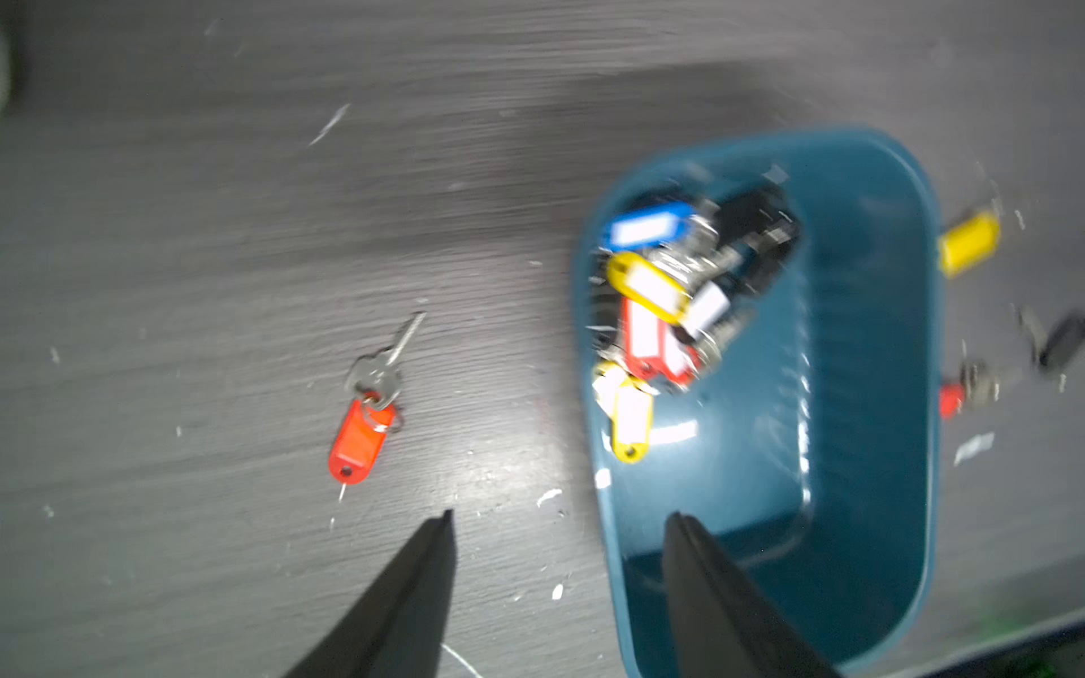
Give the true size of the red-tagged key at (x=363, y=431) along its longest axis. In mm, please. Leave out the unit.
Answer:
41
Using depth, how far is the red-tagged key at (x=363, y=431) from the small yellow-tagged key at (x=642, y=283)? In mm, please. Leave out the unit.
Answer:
162
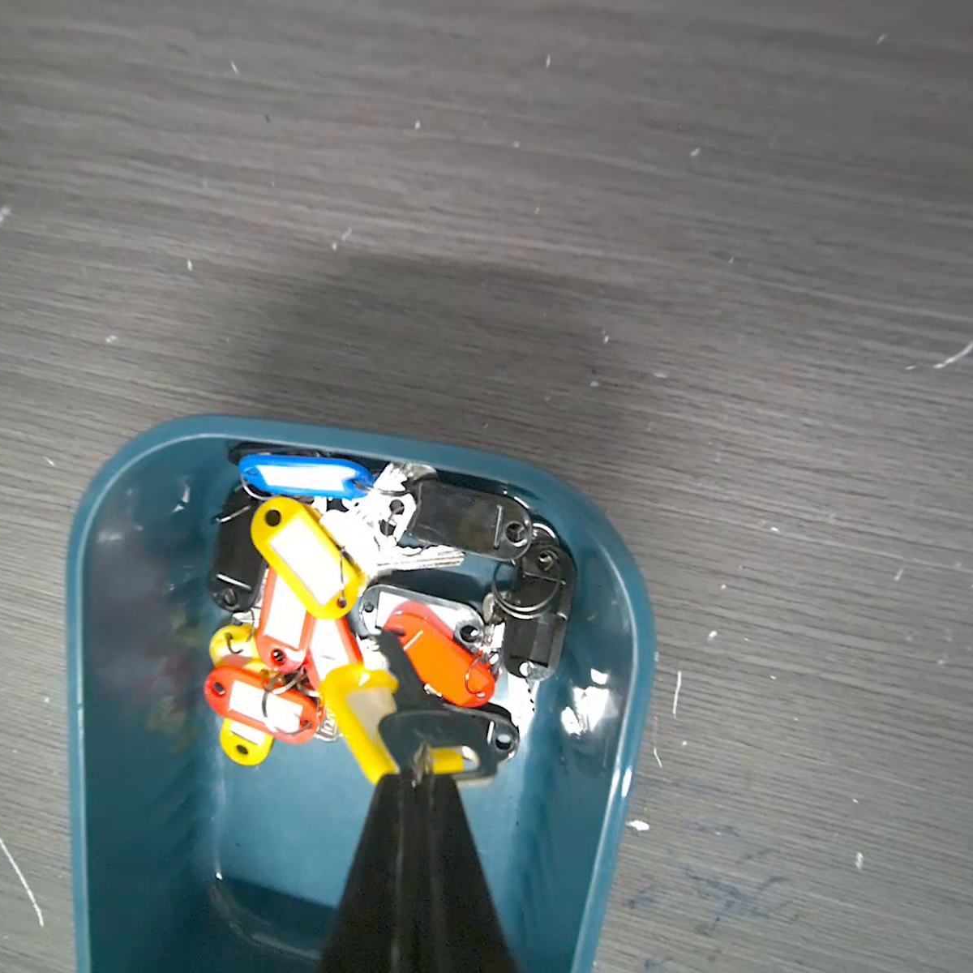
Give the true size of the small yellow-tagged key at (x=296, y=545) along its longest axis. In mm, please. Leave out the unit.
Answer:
46
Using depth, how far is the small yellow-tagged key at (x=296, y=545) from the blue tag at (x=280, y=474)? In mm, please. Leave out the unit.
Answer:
26
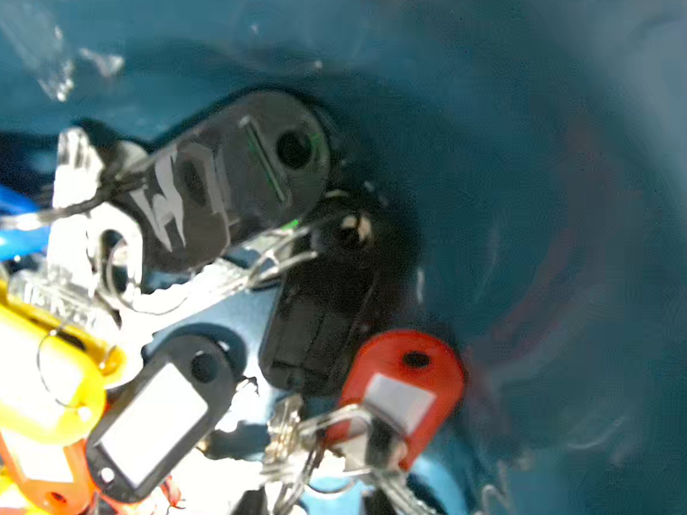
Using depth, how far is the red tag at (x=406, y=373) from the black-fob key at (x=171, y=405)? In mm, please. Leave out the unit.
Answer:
56
